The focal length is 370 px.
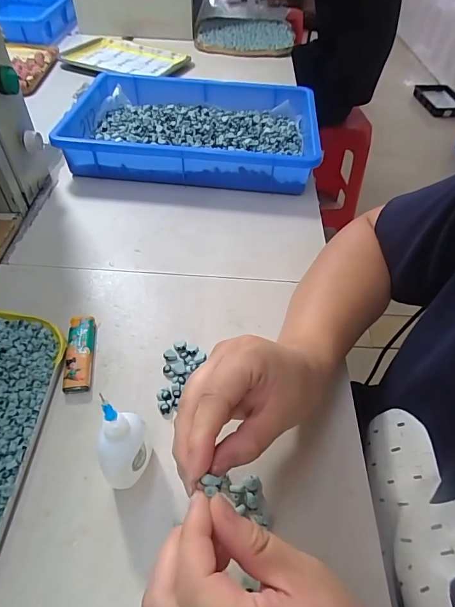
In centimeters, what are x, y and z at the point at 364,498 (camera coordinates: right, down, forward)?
(10.5, 14.9, 29.0)

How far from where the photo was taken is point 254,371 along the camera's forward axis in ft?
0.71

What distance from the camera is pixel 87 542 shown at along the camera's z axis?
0.26 metres

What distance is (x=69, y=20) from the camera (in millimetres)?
983

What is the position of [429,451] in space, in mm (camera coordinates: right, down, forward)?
(138, 101, 260)

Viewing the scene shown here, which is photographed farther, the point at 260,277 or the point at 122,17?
the point at 122,17

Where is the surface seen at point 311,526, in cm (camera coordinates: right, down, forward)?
(6.1, 16.3, 27.6)

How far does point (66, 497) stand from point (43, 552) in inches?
1.37

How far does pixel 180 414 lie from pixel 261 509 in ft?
0.39

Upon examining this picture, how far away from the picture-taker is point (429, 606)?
0.22 m

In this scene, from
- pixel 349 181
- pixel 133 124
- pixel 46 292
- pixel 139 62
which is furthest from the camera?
pixel 349 181

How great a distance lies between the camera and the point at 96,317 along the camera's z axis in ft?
1.27

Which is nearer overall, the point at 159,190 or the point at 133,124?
the point at 159,190

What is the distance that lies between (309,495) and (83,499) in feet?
0.56

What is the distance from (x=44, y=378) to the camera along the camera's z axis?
1.074ft

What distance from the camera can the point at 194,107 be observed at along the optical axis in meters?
0.65

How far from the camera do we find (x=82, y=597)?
0.787 ft

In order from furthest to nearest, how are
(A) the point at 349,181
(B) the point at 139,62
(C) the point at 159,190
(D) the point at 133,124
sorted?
1. (A) the point at 349,181
2. (B) the point at 139,62
3. (D) the point at 133,124
4. (C) the point at 159,190

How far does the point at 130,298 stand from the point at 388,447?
280 mm

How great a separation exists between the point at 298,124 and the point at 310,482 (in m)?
0.58

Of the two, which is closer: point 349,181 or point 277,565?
point 277,565

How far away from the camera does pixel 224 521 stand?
0.18 m

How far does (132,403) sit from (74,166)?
373mm
